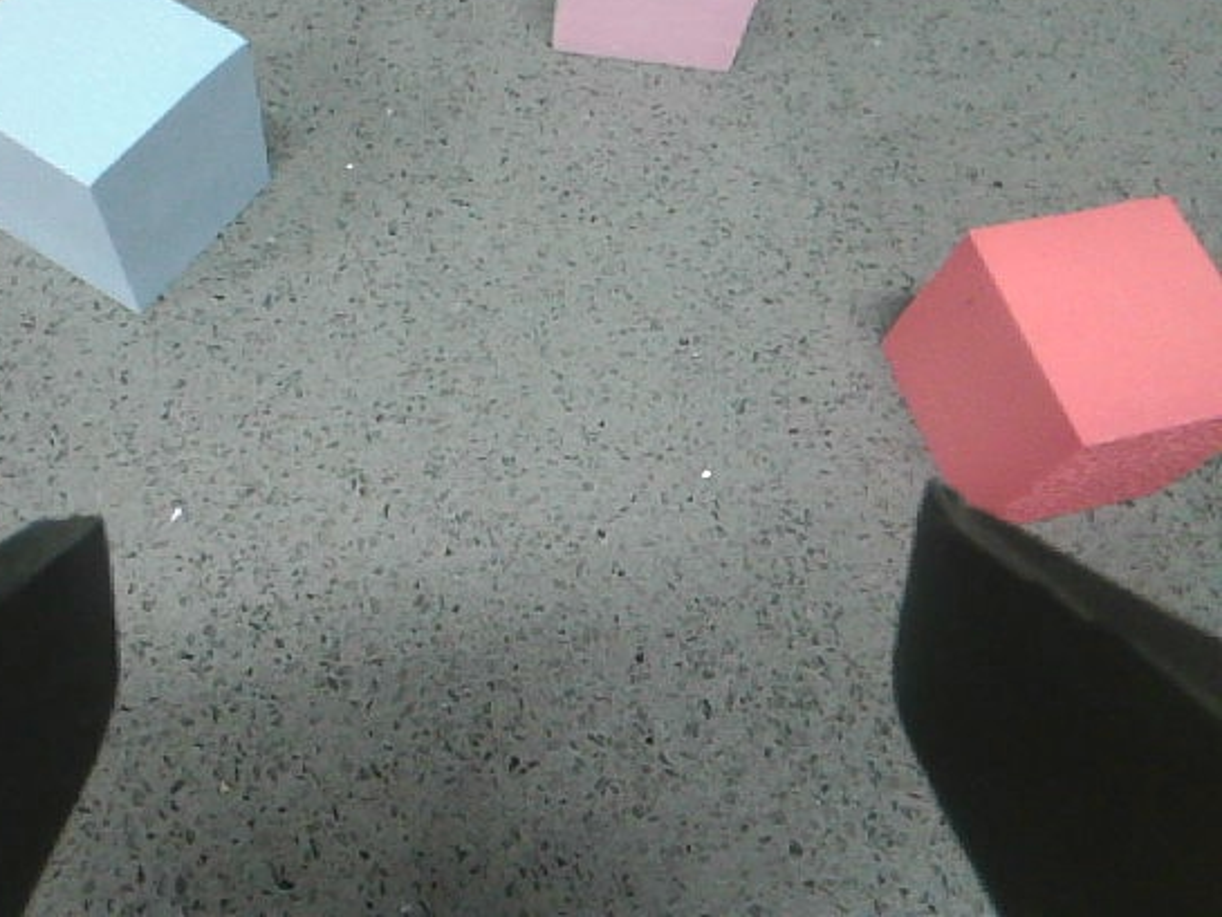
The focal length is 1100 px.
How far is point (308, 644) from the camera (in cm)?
27.2
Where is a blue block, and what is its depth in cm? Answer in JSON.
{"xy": [93, 110], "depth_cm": 27.3}
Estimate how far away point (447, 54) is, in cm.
37.5
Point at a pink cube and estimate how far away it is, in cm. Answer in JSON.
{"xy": [1054, 357], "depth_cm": 26.4}
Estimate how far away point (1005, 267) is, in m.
0.276
